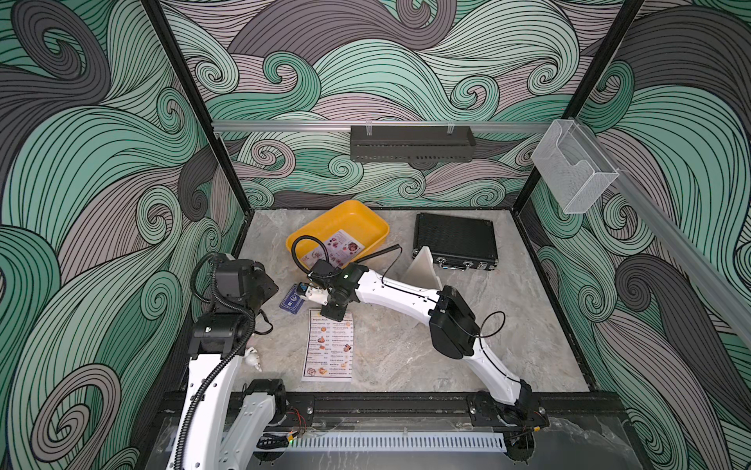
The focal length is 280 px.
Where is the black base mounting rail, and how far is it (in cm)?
(384, 409), 76.1 cm
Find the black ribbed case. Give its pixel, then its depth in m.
(430, 229), 1.068 m
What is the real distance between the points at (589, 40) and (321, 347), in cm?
116.3
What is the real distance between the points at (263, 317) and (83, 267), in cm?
35.8
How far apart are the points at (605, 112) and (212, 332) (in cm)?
112.2
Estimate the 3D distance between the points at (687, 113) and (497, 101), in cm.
44.6
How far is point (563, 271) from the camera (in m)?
0.992
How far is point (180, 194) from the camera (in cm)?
85.7
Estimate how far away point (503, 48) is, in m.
0.818
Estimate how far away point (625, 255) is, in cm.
76.1
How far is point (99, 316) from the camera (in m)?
0.598
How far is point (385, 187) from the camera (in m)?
1.208
